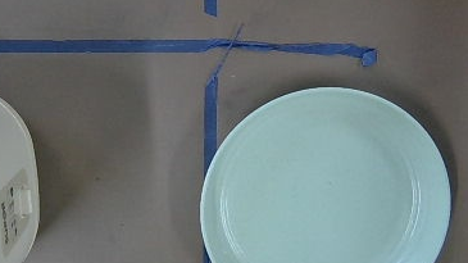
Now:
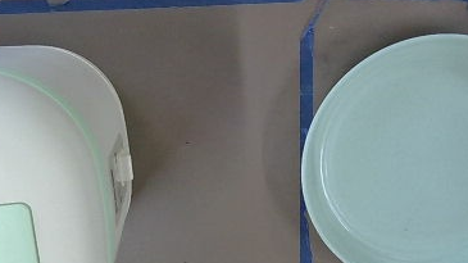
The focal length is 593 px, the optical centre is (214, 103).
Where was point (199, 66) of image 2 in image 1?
[110, 107]
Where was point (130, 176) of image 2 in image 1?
[31, 209]
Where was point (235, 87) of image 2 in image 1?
[143, 129]
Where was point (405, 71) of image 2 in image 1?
[300, 120]
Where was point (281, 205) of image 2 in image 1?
[185, 242]
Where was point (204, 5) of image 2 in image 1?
[116, 52]
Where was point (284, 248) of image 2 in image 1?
out of view
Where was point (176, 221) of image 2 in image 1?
[85, 253]
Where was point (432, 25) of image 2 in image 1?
[326, 78]
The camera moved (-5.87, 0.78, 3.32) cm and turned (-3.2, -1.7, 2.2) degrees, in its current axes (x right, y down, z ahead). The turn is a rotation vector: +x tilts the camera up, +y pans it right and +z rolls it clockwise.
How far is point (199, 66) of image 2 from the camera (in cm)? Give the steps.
In image 1: (110, 107)
Lens distortion: small
Corrected for the turn = (110, 107) rotated by (3.2, 1.7, -2.2) degrees = (128, 78)
Shift in x = 128 − 199 = -71 px
Pixels from centre = 128 − 214 = -86 px
Depth = (focal length × move right − pixels from centre × move ahead) ÷ shift = (593 × (-5.87) − (-86) × 3.32) ÷ (-71) = (-3480.91 − (-285.52)) ÷ (-71) = -3195.39 ÷ (-71) = 45.0 cm
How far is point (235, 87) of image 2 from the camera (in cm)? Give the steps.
In image 1: (143, 129)
Lens distortion: small
Corrected for the turn = (143, 129) rotated by (3.2, 1.7, -2.2) degrees = (161, 98)
Shift in x = 161 − 235 = -74 px
Pixels from centre = 161 − 214 = -53 px
Depth = (focal length × move right − pixels from centre × move ahead) ÷ shift = (593 × (-5.87) − (-53) × 3.32) ÷ (-74) = (-3480.91 − (-175.96)) ÷ (-74) = -3304.95 ÷ (-74) = 44.7 cm
